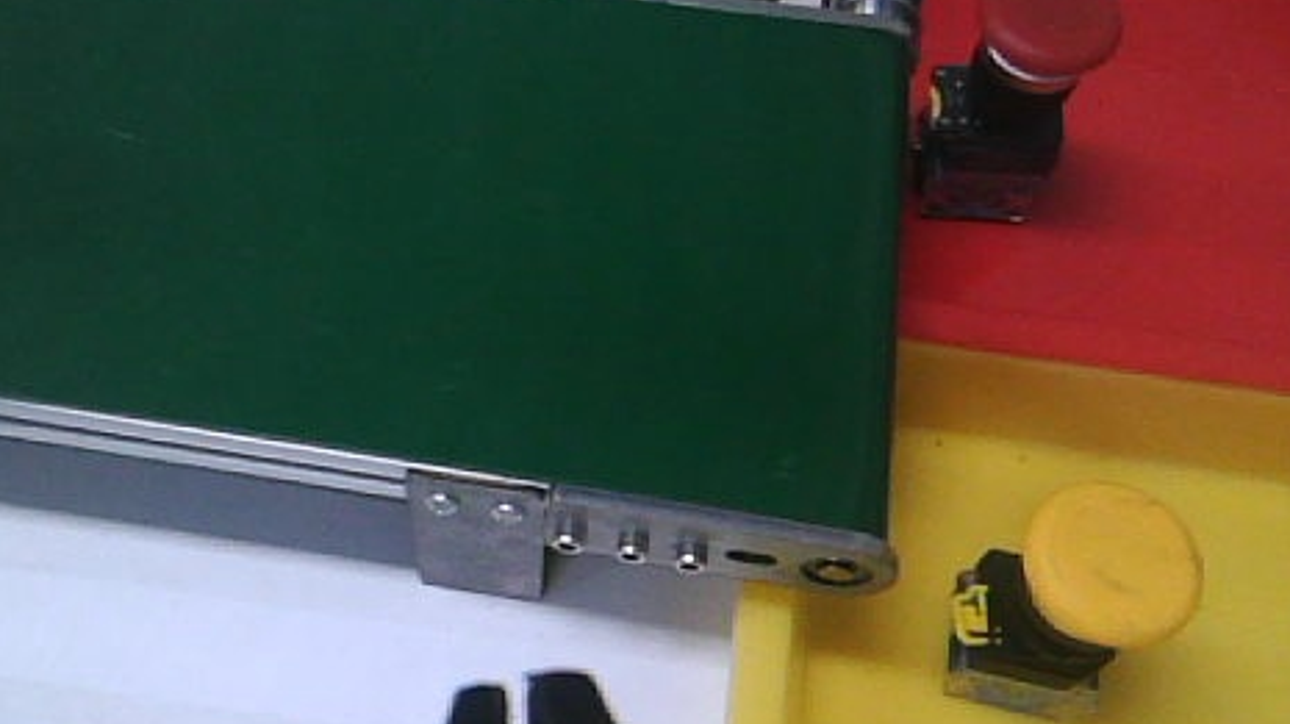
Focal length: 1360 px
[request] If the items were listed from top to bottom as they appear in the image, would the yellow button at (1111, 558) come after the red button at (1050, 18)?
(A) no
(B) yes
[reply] (B)
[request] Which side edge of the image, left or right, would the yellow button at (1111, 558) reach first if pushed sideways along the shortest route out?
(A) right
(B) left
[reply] (A)
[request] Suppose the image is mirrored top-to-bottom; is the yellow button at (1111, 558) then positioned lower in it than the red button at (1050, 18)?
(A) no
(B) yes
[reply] (A)
